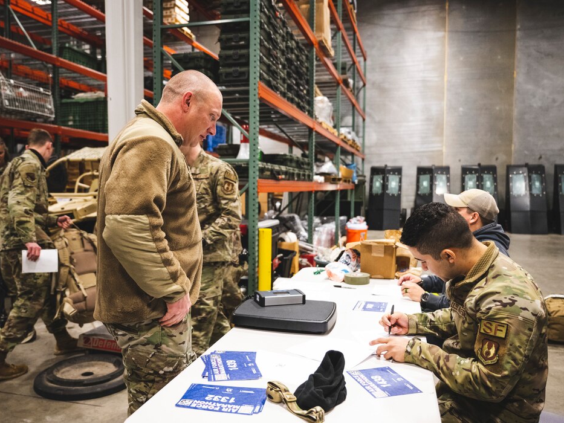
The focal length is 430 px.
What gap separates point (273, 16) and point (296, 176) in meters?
1.65

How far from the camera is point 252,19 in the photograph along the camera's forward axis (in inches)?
128

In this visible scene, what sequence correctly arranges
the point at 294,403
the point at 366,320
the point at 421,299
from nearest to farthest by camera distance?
the point at 294,403
the point at 366,320
the point at 421,299

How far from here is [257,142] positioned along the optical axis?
3.41m

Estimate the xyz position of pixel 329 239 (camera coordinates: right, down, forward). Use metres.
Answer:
(0.78, 0.46, 6.97)

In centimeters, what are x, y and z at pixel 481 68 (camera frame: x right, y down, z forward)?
(540, -387, 1161)

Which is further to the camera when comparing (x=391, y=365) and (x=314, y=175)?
(x=314, y=175)

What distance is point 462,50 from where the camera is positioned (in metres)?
11.7

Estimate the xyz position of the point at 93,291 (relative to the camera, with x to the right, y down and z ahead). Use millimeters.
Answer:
(-1587, 674, 3554)

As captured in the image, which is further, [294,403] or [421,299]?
[421,299]

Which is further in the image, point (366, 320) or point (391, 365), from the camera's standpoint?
point (366, 320)

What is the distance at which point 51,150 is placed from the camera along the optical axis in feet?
11.7

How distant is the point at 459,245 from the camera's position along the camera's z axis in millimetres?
1555

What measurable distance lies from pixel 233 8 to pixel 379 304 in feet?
8.31

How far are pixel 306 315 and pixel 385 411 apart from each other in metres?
0.68

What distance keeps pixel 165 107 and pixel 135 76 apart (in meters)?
1.75

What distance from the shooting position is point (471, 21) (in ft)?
38.1

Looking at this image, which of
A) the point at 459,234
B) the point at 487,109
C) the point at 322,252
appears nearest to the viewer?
the point at 459,234

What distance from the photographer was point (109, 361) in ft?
11.1

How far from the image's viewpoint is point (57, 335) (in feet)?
11.8

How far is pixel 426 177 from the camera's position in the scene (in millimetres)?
11637

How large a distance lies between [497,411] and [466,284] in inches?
17.4

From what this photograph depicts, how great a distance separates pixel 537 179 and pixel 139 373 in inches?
467
